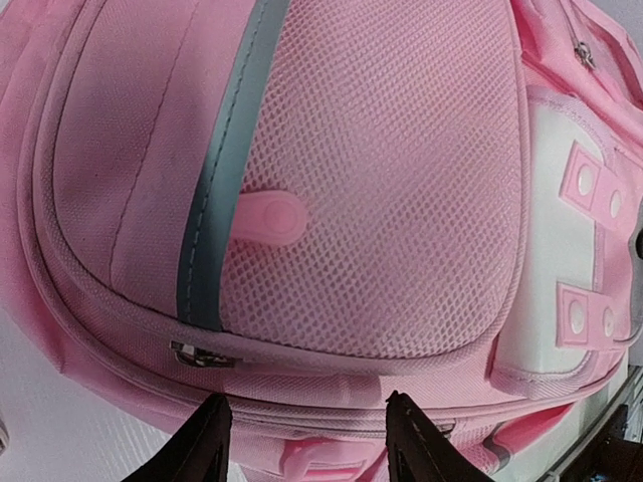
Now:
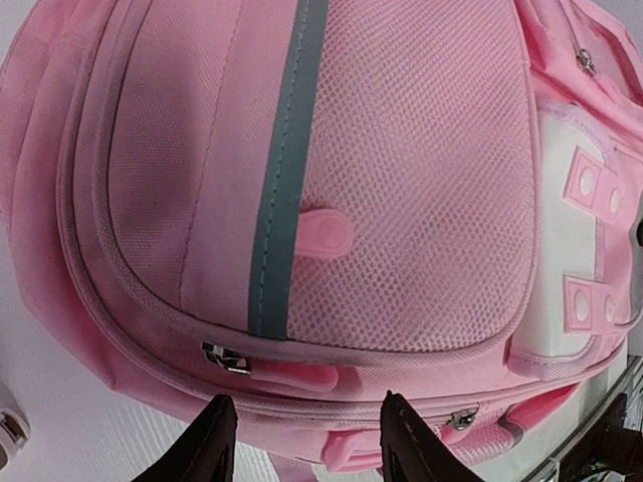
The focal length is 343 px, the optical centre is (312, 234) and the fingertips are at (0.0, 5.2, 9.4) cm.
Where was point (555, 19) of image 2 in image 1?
[551, 9]
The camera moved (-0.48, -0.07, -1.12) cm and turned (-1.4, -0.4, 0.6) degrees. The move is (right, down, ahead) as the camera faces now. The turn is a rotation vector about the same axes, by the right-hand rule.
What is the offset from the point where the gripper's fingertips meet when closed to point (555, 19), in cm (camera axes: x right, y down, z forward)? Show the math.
In image 1: (551, 9)
Lens distortion: too large to triangulate
Estimated depth ≈ 12.1 cm
Right of the camera ≈ 12.5 cm
Down from the camera ≈ -11.1 cm
From the fingertips = (right, down, depth) - fingertips = (12.5, -11.1, 12.1) - (0.0, 5.2, 9.4) = (12.5, -16.3, 2.7) cm
Would the fingertips close on that exact spot? no
